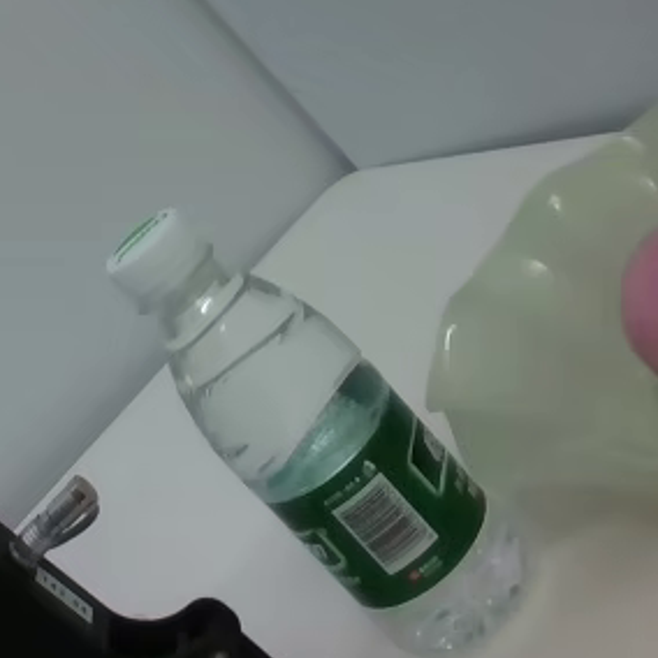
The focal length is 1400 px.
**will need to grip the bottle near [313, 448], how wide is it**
~5.8 cm

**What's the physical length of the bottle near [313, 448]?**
~18.0 cm

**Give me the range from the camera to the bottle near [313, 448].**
~45.5 cm

